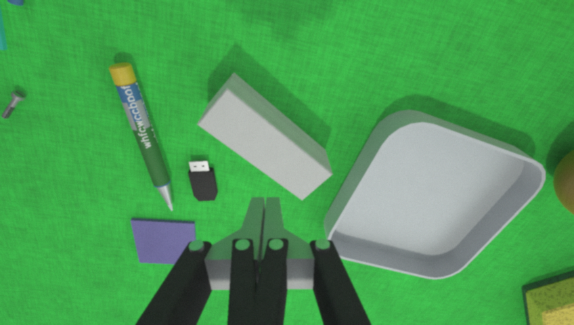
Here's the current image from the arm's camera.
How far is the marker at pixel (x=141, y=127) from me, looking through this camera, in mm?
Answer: approximately 206 millimeters
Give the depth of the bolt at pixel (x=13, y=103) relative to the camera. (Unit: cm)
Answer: approximately 20.1 centimeters
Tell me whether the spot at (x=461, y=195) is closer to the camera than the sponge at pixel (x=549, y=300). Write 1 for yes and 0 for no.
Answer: 1
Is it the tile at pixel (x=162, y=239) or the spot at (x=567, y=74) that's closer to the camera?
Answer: the spot at (x=567, y=74)
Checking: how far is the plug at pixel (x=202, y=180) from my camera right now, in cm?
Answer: approximately 23.7 centimeters
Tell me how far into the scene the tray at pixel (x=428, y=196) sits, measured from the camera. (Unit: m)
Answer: approximately 0.259 meters
